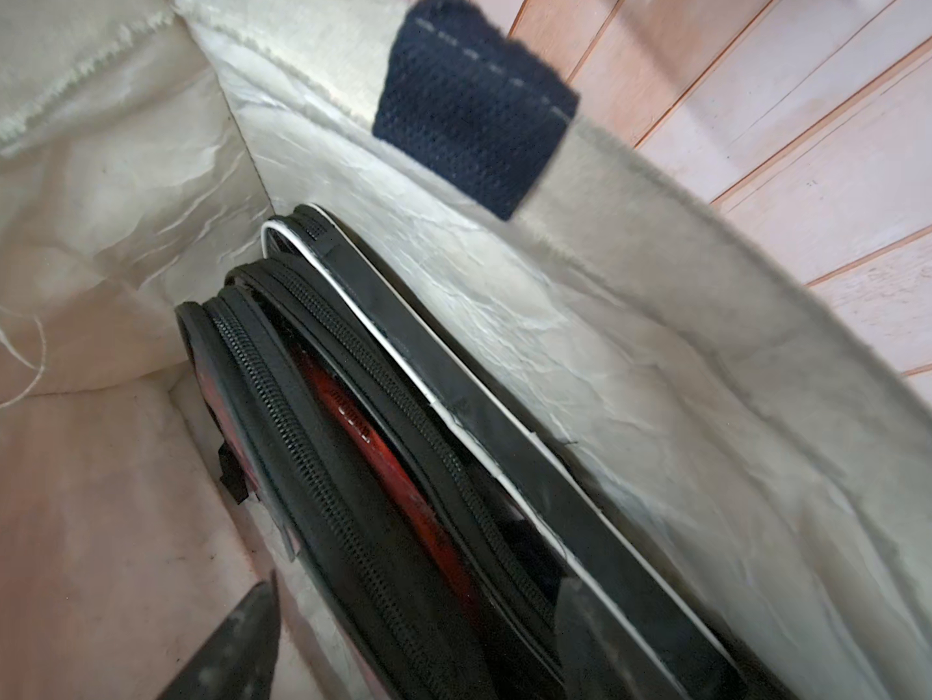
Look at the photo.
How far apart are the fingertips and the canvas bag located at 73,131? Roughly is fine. 13 cm away.
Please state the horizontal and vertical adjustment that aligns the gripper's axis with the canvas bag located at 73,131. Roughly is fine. It's 9 cm left and 9 cm up in the gripper's frame.
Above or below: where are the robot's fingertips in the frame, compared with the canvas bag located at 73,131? In the frame, the robot's fingertips are below the canvas bag located at 73,131.
